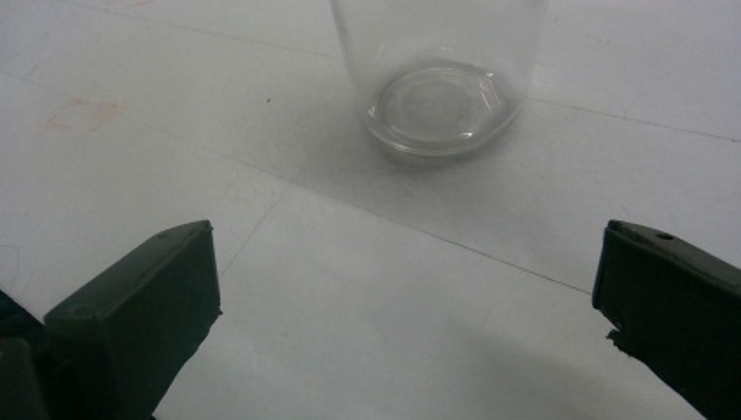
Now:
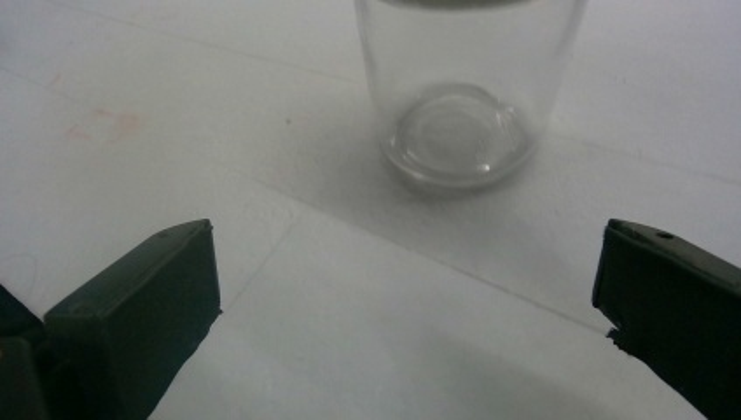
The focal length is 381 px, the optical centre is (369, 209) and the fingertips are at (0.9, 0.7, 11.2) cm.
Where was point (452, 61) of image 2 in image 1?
[428, 28]
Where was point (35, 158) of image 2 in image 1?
[15, 150]
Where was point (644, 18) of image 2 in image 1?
out of view
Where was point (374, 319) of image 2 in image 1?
[361, 293]
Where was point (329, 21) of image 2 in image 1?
out of view
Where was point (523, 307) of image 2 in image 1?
[508, 272]
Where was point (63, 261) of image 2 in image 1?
[46, 251]
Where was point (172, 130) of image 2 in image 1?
[151, 115]
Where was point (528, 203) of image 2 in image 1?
[512, 169]
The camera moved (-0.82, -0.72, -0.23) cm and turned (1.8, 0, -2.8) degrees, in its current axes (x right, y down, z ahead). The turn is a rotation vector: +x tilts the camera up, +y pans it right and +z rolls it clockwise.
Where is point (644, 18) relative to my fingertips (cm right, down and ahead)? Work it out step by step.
Match in image 1: out of view, so can't triangulate
Depth by eye ≈ 25.4 cm
Right of the camera ≈ 18.5 cm
Down from the camera ≈ -12.9 cm
From the fingertips = (right, down, depth) - fingertips = (18.5, -12.9, 25.4) - (0.9, 0.7, 11.2) = (17.6, -13.6, 14.2) cm
Would the fingertips close on that exact spot? no
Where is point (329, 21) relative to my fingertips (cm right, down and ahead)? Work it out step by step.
Match in image 1: out of view, so can't triangulate
Depth by eye ≈ 29.9 cm
Right of the camera = (x - centre x) · depth / focal length = (329 - 369) · 29.9 / 381 = -3.1 cm
Down from the camera = (y - centre y) · depth / focal length = (21 - 209) · 29.9 / 381 = -14.8 cm
From the fingertips = (right, down, depth) - fingertips = (-3.1, -14.8, 29.9) - (0.9, 0.7, 11.2) = (-4.0, -15.5, 18.7) cm
Would the fingertips close on that exact spot? no
